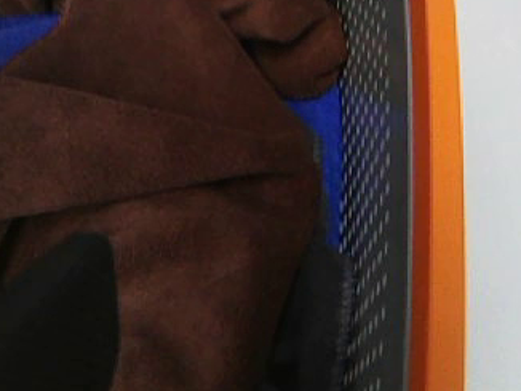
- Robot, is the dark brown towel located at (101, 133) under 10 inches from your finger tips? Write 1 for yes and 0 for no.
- 1
